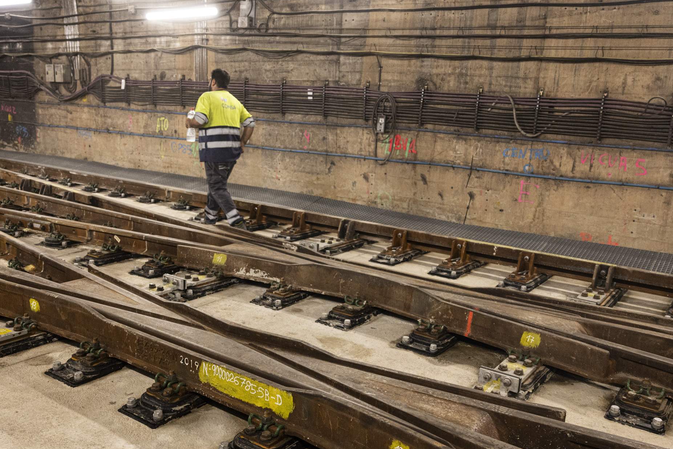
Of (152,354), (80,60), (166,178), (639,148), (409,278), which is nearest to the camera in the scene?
(152,354)

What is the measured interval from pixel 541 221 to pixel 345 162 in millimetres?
3648

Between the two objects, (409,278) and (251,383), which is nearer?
(251,383)

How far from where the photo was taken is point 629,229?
836cm

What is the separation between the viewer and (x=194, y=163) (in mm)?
13113

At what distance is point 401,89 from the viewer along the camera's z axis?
33.2 ft

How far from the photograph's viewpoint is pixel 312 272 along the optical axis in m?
5.47

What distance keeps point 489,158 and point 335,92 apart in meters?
3.13

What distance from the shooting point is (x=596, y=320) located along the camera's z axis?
14.9ft

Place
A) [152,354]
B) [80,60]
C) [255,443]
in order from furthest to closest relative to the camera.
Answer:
[80,60] → [152,354] → [255,443]

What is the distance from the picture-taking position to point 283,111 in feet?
37.9

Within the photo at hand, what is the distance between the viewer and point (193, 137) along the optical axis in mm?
7516

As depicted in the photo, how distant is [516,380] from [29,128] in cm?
1745

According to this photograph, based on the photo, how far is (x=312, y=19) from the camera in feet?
36.3

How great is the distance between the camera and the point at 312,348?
3744 millimetres

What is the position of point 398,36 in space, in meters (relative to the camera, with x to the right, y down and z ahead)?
(1.04, -3.16, 10.03)

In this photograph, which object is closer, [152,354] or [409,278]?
[152,354]

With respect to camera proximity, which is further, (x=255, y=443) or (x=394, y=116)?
(x=394, y=116)

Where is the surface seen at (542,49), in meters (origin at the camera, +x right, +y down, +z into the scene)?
(3.03, -2.58, 8.80)

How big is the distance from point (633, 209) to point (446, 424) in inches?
268

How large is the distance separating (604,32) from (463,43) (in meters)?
2.07

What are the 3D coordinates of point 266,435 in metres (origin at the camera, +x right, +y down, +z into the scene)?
(-0.34, 1.02, 2.81)

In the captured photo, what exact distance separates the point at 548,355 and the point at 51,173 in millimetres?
10625
